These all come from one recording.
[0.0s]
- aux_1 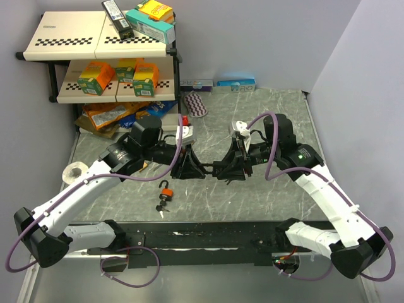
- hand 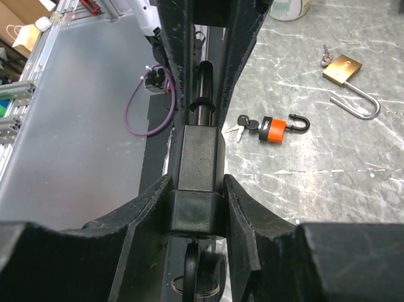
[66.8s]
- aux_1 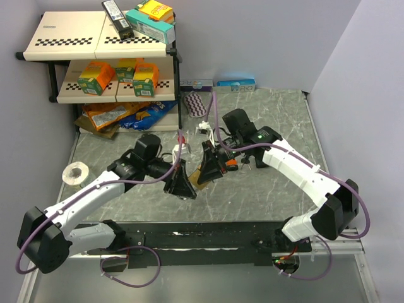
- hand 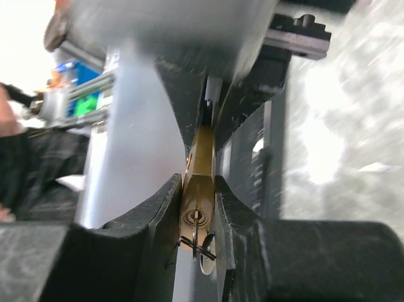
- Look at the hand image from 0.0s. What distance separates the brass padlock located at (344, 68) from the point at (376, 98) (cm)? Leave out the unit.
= 8.0
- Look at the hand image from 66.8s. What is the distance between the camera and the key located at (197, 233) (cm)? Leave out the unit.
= 12.5
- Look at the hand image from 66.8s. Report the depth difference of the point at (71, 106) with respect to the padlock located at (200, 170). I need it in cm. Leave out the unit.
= 78.7
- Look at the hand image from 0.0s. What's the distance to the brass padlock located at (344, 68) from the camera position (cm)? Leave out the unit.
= 47.0
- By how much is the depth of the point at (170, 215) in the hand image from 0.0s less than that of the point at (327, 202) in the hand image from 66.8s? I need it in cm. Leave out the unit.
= 22.6
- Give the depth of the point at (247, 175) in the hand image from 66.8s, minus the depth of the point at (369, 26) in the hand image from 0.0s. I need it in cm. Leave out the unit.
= -9.7
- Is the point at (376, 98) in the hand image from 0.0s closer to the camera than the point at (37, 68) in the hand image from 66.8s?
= yes
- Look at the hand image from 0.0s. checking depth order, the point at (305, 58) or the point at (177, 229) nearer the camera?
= point at (177, 229)
